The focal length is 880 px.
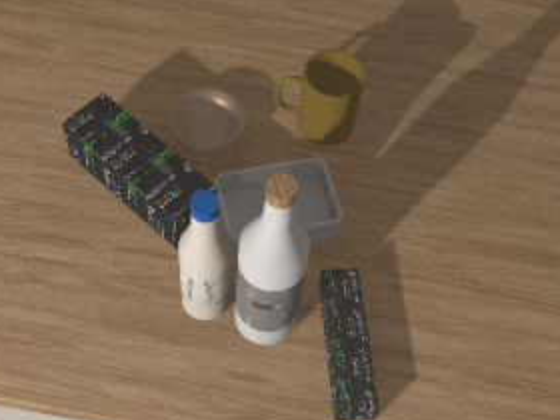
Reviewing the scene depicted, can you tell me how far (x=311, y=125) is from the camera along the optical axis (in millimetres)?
1208

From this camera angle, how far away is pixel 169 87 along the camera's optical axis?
127.2 centimetres

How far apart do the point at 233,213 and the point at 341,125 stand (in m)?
0.192

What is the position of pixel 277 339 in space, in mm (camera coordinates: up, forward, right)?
(-157, 1068, -4)

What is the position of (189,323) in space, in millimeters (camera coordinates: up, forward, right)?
(-140, 1084, -112)

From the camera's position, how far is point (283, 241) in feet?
2.924

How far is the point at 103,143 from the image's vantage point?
1122 mm

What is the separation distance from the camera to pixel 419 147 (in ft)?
4.090

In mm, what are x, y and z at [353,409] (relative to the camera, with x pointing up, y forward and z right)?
(-228, 1003, 84)

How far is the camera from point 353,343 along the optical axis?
104.5cm

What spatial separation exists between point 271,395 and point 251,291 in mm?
155

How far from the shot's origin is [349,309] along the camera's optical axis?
1.068 meters

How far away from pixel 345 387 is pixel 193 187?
308 mm

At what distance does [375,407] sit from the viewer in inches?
39.61

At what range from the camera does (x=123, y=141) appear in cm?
112.5
